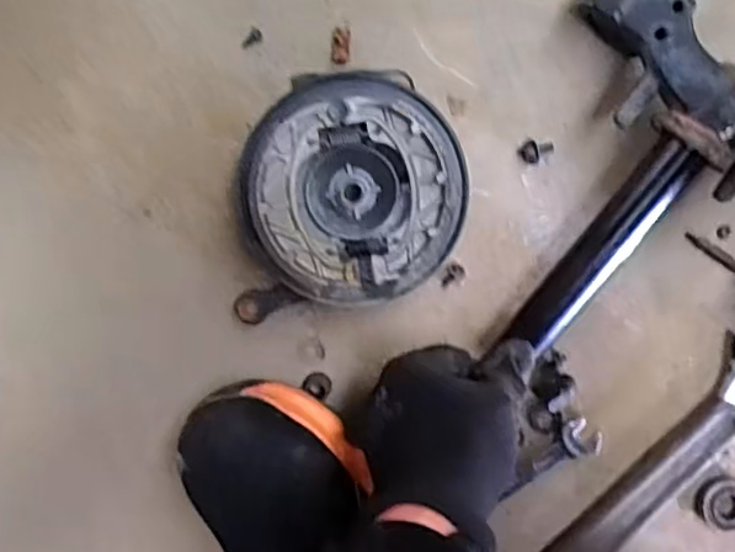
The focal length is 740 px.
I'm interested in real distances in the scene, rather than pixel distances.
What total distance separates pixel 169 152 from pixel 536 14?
231 mm

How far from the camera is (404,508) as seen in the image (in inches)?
11.76

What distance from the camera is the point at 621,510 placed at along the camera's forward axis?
18.30 inches

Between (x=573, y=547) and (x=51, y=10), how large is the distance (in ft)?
1.500

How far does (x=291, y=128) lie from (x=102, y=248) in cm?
15.2

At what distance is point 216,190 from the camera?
446mm

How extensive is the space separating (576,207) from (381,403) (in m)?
0.173

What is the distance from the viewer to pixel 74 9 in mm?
432

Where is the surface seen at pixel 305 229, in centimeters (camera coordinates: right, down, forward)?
(-3.4, -2.6, 40.9)

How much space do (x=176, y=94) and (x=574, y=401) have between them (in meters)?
0.308

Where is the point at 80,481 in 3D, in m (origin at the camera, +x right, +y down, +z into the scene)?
(-0.186, 0.133, 0.477)

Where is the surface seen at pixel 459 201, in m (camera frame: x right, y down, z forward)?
(0.052, -0.042, 0.416)

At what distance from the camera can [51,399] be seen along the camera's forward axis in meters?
0.465

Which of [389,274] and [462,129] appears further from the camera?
[462,129]

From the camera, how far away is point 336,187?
433 millimetres

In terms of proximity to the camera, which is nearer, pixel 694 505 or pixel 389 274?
pixel 389 274

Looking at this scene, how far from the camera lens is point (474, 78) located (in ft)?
1.427

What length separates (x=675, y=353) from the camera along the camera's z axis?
46.3 cm

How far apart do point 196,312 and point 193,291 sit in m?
0.013

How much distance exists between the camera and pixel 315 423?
421 millimetres
